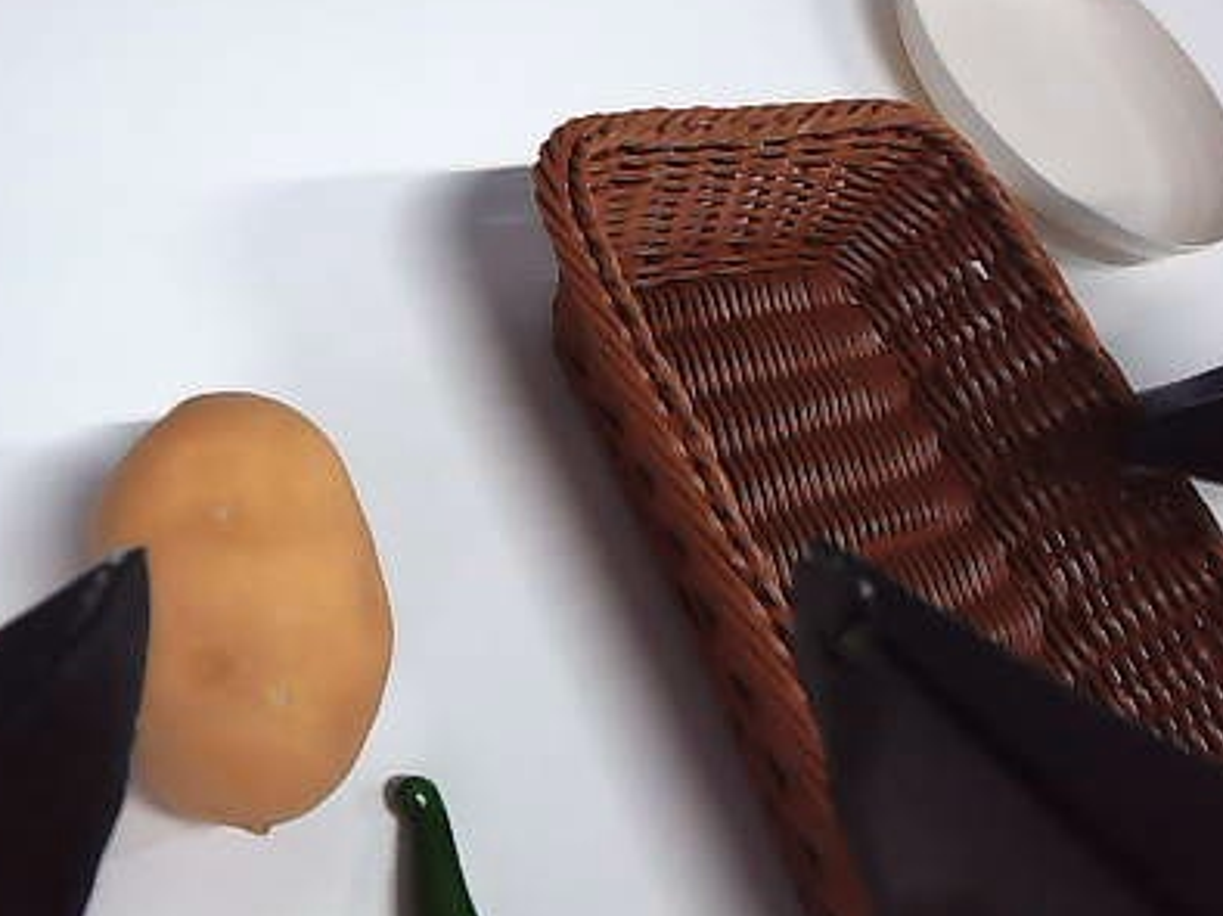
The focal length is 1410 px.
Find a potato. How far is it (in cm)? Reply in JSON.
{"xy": [274, 625], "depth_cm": 27.7}
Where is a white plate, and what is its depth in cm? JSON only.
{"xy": [1041, 57], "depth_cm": 67.3}
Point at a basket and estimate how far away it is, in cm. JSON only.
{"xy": [817, 330], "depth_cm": 48.0}
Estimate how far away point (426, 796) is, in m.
0.331
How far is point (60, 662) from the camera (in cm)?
10.6
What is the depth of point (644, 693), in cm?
38.9
